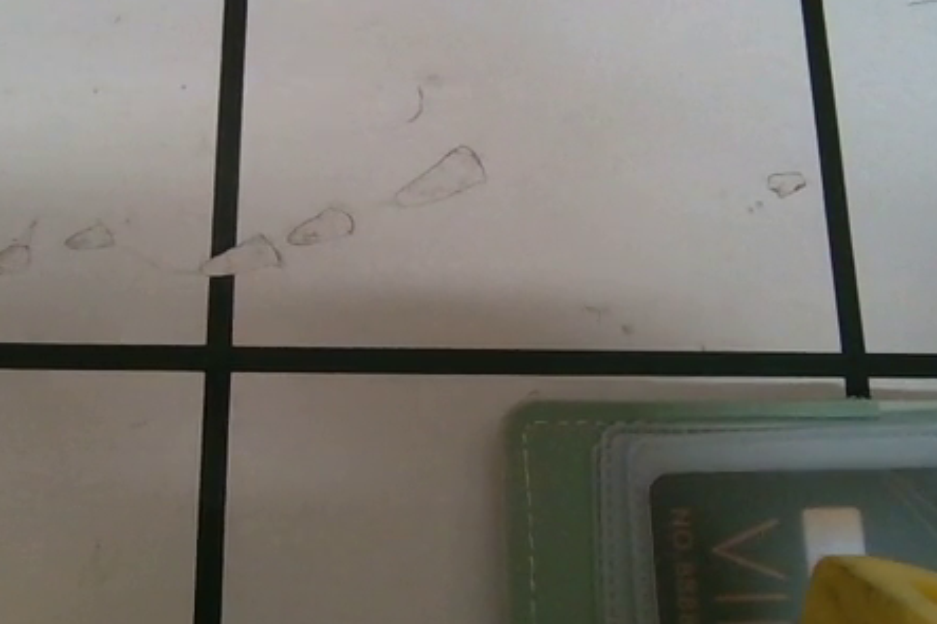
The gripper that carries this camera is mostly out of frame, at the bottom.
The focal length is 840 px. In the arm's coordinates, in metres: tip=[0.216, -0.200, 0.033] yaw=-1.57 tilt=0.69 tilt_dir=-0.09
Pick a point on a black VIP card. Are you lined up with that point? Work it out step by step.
Black VIP card: pixel (743, 538)
Spot straight below the gripper: (374, 569)
Gap right in the image ≈ 0.053 m
Gap up in the image ≈ 0.005 m
Image right, in the arm's axes = (cos(yaw), sin(yaw)) = (cos(-1.57), sin(-1.57)) = (0.001, -1.000)
Image up, in the arm's axes = (-sin(yaw), cos(yaw)) = (1.000, 0.001)
Move = gap right · image right + gap up · image up = 0.053 · (0.001, -1.000) + 0.005 · (1.000, 0.001) = (0.005, -0.053) m
Goal = tip + move = (0.216, -0.200) + (0.005, -0.053) = (0.221, -0.253) m
Length of the move = √(0.005² + (-0.053)²) = 0.053 m
Lined up (within 0.02 m)? 0.053 ≥ 0.02, so no
